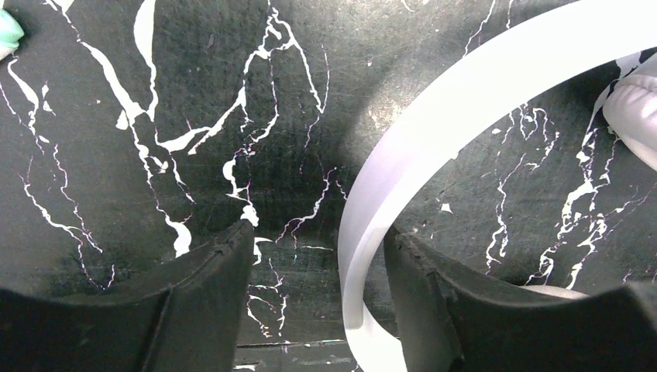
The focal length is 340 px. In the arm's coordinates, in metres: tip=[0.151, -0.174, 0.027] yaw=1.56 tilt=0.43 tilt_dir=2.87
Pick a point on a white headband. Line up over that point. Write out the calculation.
White headband: pixel (592, 31)
Going straight down, the gripper lands at: (314, 213)
Offset right in the image ≈ 0.067 m
Offset up in the image ≈ 0.082 m
Image right, in the arm's axes = (cos(yaw), sin(yaw)) = (cos(1.56), sin(1.56)) = (0.011, 1.000)
Image up, in the arm's axes = (-sin(yaw), cos(yaw)) = (-1.000, 0.011)
Move = offset right · image right + offset up · image up = 0.067 · (0.011, 1.000) + 0.082 · (-1.000, 0.011) = (-0.081, 0.068) m
Target = tip + move = (0.151, -0.174) + (-0.081, 0.068) = (0.070, -0.106) m
Distance to move = √((-0.081)² + 0.068²) = 0.106 m
Lined up before the move (within 0.02 m)? 0.106 ≥ 0.02, so no
